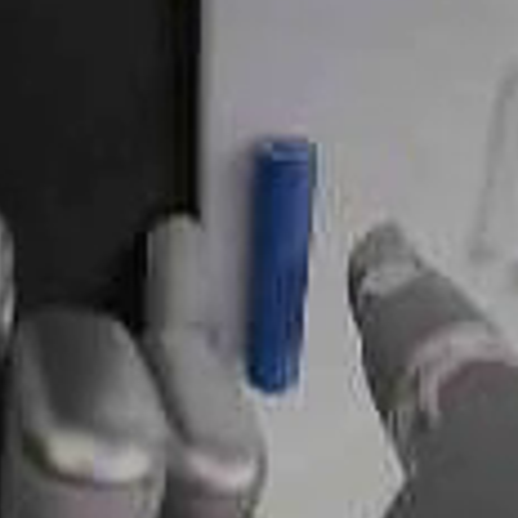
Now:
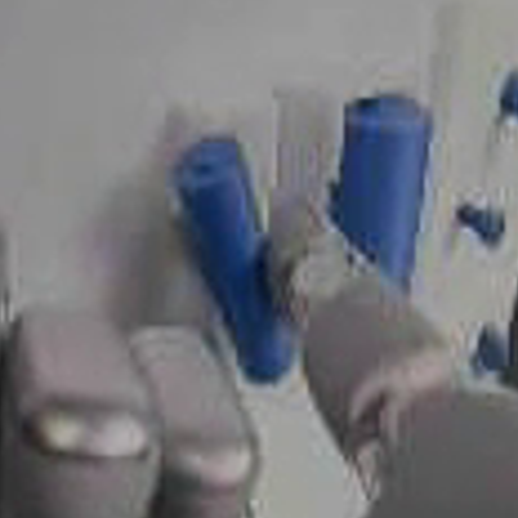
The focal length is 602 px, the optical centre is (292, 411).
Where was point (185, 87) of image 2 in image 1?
[517, 38]
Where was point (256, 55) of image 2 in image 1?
out of view
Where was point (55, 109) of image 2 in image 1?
[455, 21]
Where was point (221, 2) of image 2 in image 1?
out of view
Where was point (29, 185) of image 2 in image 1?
[433, 64]
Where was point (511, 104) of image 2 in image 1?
out of view
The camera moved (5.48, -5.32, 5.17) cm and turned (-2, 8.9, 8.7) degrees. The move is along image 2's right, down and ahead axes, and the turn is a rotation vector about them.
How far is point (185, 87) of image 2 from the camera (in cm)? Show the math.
Same point in image 1: (517, 38)
Lens distortion: too large to triangulate
Depth by eye ≈ 13.0 cm
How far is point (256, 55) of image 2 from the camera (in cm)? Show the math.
Same point in image 1: out of view, so can't triangulate
Depth by eye ≈ 14.2 cm
